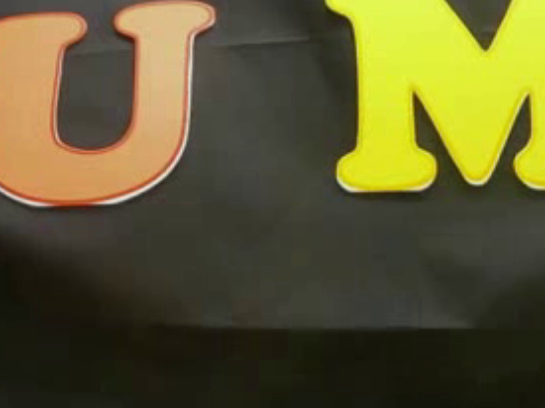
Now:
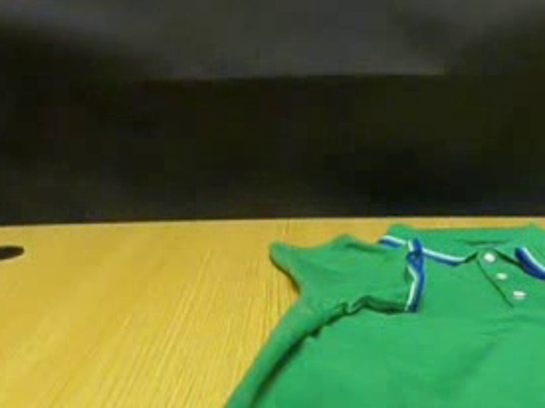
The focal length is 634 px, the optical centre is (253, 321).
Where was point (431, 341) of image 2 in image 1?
out of view
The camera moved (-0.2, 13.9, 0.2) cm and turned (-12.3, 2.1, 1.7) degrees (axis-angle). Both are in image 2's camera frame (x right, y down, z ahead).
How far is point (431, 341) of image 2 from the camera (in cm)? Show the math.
Same point in image 1: out of view, so can't triangulate
Estimated depth ≈ 29.2 cm
